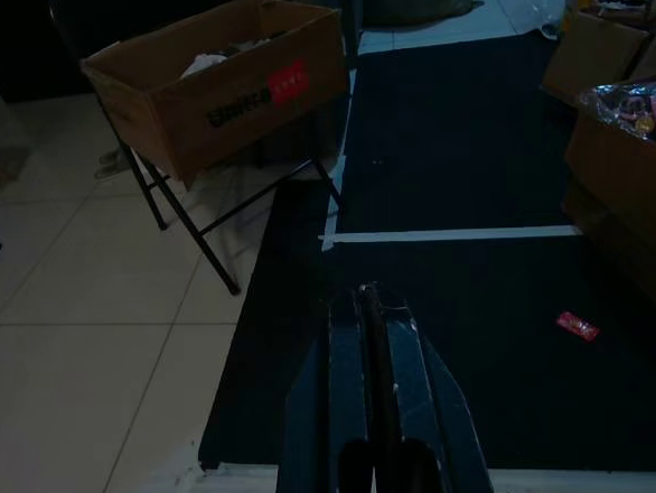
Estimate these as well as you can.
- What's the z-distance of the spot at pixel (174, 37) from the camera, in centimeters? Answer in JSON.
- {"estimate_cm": 103.7}
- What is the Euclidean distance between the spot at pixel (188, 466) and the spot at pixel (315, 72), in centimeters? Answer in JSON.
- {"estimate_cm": 84.0}
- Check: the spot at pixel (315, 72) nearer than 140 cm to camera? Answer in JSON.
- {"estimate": true}
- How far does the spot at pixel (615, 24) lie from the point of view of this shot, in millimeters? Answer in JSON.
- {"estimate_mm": 1283}
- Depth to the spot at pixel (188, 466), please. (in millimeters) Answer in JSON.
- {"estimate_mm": 894}
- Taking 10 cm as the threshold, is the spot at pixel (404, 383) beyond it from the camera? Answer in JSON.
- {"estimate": false}
